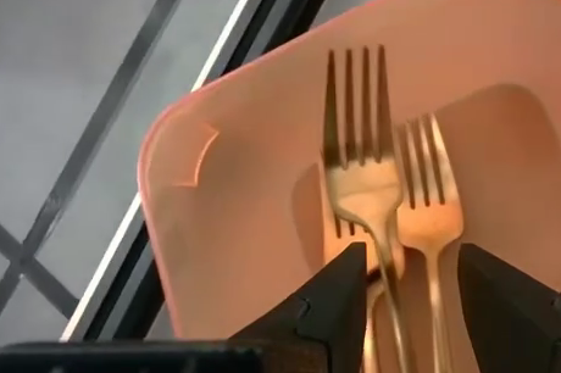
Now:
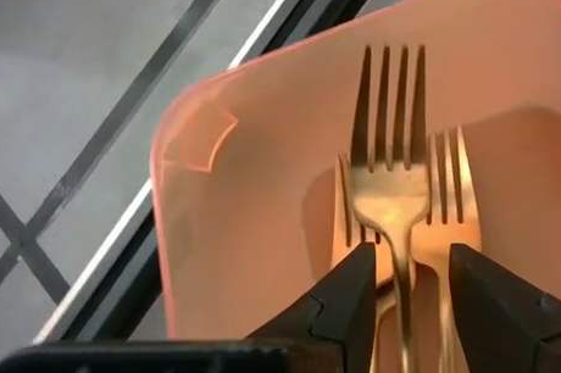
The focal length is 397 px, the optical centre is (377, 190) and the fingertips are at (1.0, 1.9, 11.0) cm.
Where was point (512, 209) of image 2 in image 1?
[490, 185]
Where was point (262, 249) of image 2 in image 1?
[257, 246]
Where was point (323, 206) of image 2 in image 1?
[311, 199]
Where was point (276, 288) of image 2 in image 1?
[275, 281]
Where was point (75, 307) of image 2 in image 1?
[85, 320]
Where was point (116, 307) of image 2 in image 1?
[125, 316]
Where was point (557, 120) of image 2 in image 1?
[526, 95]
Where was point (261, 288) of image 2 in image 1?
[261, 283]
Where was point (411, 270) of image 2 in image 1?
[397, 256]
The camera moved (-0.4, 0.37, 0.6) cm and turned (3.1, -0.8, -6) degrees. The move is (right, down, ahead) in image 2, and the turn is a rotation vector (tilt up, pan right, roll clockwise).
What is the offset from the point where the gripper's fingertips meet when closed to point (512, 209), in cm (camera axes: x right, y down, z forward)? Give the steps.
Same point in image 1: (490, 185)
Lens distortion: small
Without the rotation = (490, 185) rotated by (-3.1, 0.8, 6) degrees = (495, 219)
Disparity in x = 495 - 512 = -17 px
Pixels from centre = 495 - 377 = 118 px
Depth = (focal length · move right - pixels from centre · move ahead) / disparity = (397 · (-0.4) - 118 · 0.6) / (-17) = (-158.8 - 70.8) / (-17) = -229.6 / (-17) = 13.5 cm
Right of the camera = (x - centre x) · depth / focal length = (512 - 377) · 13.5 / 397 = 4.6 cm
Down from the camera = (y - centre y) · depth / focal length = (209 - 190) · 13.5 / 397 = 0.6 cm
From the fingertips = (right, down, depth) - fingertips = (4.6, 0.6, 13.5) - (1.0, 1.9, 11.0) = (3.6, -1.3, 2.5) cm
Would the fingertips close on that exact spot? no
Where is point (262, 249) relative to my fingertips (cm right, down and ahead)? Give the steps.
Same point in image 1: (257, 246)
Lens distortion: small
Without the rotation = (257, 246) rotated by (-3.1, 0.8, 6) degrees = (256, 255)
Disparity in x = 256 - 262 = -6 px, too small to triangulate
Estimated depth ≈ 15.6 cm
Right of the camera = (x - centre x) · depth / focal length = (262 - 377) · 15.6 / 397 = -4.5 cm
Down from the camera = (y - centre y) · depth / focal length = (249 - 190) · 15.6 / 397 = 2.3 cm
From the fingertips = (right, down, depth) - fingertips = (-4.5, 2.3, 15.6) - (1.0, 1.9, 11.0) = (-5.5, 0.4, 4.6) cm
Would the fingertips close on that exact spot? no
